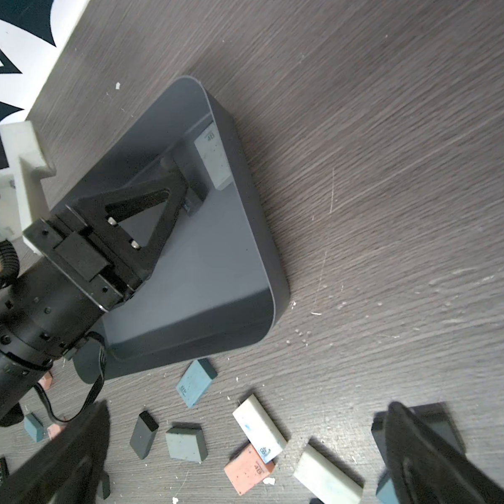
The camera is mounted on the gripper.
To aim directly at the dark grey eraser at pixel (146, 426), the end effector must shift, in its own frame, down.
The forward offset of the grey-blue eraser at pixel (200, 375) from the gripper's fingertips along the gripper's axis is 12.6 cm.
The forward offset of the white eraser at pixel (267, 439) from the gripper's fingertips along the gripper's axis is 8.0 cm.
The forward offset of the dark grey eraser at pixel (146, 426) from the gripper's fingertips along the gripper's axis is 13.8 cm.
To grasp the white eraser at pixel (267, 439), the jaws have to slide right.
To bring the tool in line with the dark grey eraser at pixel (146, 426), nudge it left.
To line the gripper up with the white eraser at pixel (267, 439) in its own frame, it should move 1.1 cm right and 14.1 cm down.
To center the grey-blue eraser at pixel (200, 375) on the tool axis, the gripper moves 5.1 cm left and 12.5 cm down.
